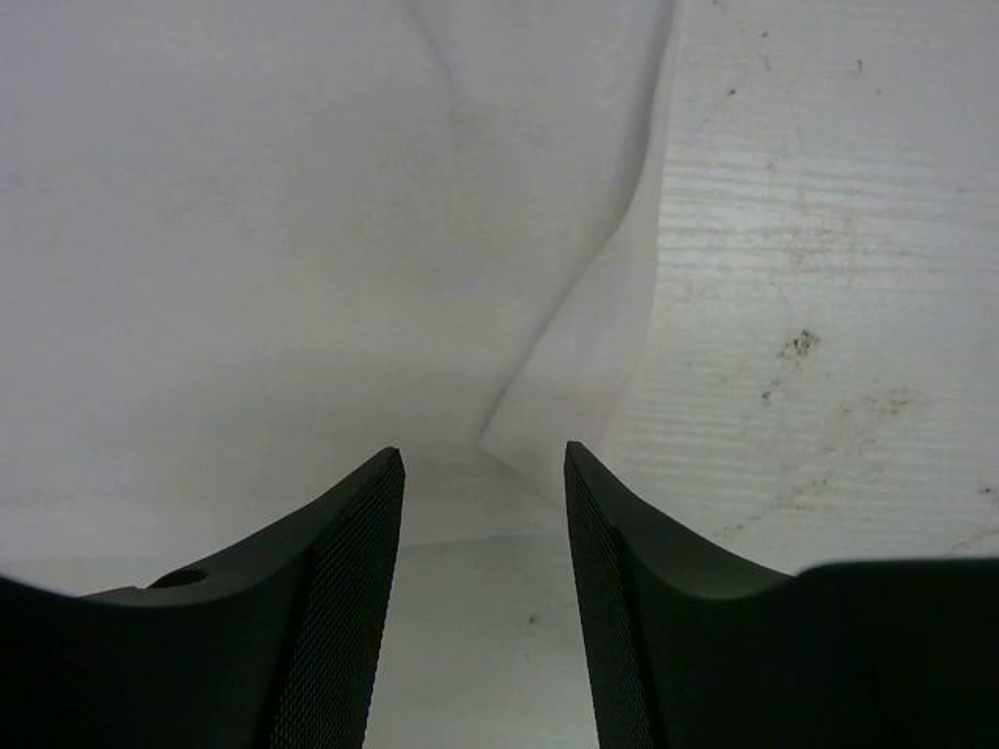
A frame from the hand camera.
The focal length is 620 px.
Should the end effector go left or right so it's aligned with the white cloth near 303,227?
left
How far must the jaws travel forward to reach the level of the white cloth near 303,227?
roughly 7.9 centimeters
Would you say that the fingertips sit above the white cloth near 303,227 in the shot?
no
